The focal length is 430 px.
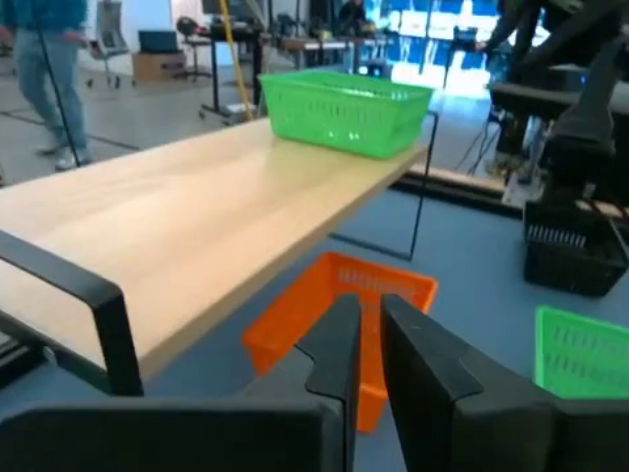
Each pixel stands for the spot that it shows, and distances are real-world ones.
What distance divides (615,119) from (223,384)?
0.918m

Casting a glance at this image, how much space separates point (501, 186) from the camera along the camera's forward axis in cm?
75.0

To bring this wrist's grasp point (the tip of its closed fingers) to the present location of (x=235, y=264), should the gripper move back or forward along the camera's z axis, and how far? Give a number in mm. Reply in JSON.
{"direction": "forward", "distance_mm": 105}

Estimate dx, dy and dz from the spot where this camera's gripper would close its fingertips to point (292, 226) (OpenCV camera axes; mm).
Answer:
(-27, -26, 148)

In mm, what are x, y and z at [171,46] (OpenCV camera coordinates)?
(-1812, -2398, 5432)

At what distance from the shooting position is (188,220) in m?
0.254

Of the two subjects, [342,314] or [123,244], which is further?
[123,244]

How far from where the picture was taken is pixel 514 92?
3.366 feet

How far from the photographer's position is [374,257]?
20.88 inches

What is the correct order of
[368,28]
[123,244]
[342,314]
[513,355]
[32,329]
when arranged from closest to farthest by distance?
[342,314]
[32,329]
[123,244]
[513,355]
[368,28]

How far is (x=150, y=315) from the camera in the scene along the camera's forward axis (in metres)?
0.175

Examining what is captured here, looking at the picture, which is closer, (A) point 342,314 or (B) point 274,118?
(A) point 342,314

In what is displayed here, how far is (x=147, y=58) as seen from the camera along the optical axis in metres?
5.377

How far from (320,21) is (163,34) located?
2.321 meters

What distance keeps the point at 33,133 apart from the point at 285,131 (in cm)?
425.0

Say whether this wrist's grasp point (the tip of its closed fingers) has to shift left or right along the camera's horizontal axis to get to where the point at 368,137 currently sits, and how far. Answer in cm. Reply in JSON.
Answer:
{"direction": "right", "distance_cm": 3.5}

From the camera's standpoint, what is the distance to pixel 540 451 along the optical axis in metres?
0.036

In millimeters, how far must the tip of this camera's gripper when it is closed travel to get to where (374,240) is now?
466

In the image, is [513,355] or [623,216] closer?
[513,355]

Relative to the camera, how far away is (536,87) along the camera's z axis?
3.257ft

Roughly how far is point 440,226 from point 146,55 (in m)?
5.707

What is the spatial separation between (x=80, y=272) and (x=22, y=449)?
0.116 metres

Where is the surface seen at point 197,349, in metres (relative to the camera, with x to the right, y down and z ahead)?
(-0.101, 0.098, 0.370)

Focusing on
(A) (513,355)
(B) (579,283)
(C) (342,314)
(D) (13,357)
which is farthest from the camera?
(B) (579,283)

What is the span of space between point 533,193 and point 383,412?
54.5 cm

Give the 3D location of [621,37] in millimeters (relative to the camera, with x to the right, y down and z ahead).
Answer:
(252, -163, 335)

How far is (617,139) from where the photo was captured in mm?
839
